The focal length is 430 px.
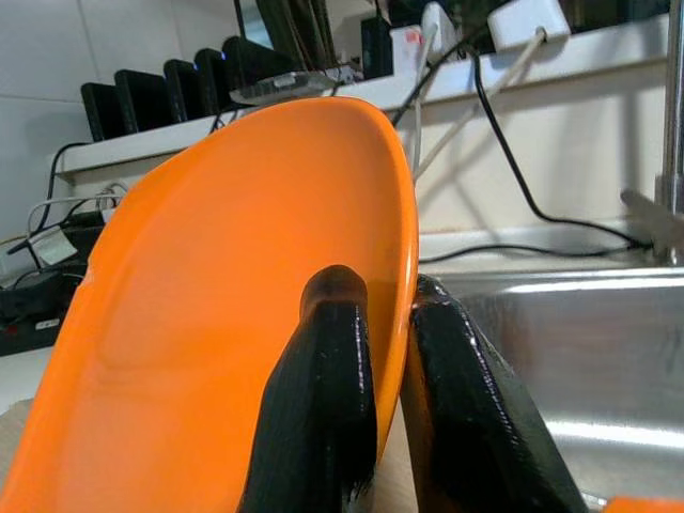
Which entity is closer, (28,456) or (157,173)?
(28,456)

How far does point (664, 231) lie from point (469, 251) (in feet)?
0.673

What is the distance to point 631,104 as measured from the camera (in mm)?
462

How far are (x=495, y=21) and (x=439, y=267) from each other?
0.282 meters

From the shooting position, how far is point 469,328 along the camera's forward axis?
2.79 inches

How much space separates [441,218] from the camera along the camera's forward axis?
1.869 feet

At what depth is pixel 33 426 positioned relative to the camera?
20.5cm

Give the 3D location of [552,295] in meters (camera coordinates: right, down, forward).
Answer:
(0.219, 0.051, 0.437)

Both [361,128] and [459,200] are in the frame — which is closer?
[361,128]

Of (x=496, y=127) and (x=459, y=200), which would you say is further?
(x=459, y=200)

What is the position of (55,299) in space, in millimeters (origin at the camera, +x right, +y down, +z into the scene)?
(-353, 67, 521)

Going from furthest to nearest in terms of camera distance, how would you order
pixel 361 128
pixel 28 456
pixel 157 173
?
pixel 157 173
pixel 28 456
pixel 361 128

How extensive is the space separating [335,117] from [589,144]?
45.5cm

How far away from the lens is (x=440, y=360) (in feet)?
0.214

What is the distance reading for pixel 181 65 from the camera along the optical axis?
738 mm

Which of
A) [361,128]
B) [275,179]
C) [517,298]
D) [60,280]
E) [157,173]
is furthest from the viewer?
[60,280]

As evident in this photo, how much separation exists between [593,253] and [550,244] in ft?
0.153

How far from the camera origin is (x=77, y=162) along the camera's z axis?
0.806 m

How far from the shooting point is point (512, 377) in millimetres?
65

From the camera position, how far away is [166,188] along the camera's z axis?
0.811 ft

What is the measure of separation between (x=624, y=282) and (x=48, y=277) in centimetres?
65.5

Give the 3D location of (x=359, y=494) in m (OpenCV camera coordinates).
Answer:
(0.003, 0.034, 0.058)

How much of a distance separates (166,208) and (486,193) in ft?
1.357
